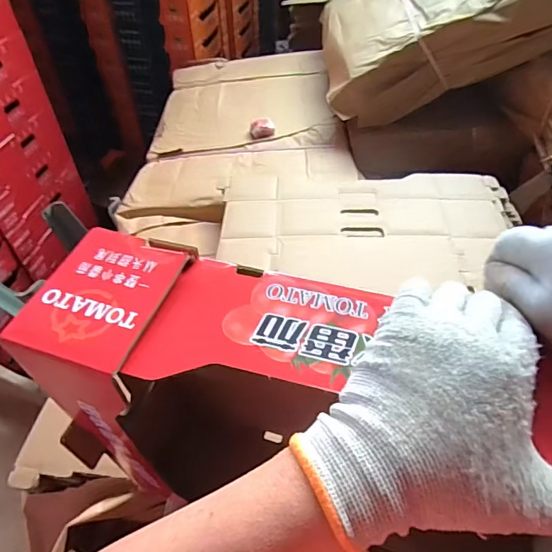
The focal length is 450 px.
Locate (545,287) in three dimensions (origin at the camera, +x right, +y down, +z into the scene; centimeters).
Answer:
(14.2, 0.6, 23.7)

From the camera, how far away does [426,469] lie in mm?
183

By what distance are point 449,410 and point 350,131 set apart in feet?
3.120

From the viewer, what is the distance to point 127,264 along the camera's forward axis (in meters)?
0.298

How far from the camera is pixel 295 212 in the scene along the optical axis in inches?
30.93

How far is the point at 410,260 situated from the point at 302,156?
0.438 metres

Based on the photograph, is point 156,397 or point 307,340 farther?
point 156,397

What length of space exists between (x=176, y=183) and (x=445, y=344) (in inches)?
33.93

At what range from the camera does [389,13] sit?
1041 mm

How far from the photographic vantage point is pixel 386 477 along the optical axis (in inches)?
7.18

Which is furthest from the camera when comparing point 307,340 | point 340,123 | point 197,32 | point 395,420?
point 197,32

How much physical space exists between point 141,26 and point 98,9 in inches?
6.33

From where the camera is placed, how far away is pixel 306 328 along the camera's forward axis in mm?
266

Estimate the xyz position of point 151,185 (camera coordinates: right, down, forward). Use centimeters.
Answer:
(-27.2, -19.9, 98.7)

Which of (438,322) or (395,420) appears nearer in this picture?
(395,420)

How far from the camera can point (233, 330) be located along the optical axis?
0.880ft

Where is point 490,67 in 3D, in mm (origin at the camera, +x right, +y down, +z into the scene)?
(454, -442, 956)

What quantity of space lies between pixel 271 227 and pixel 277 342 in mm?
515

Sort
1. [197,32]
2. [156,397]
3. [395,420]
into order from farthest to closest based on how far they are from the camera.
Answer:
[197,32]
[156,397]
[395,420]

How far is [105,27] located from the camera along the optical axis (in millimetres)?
1538

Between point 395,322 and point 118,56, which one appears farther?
point 118,56

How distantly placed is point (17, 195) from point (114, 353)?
1.191 m

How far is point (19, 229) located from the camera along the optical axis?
4.135 ft
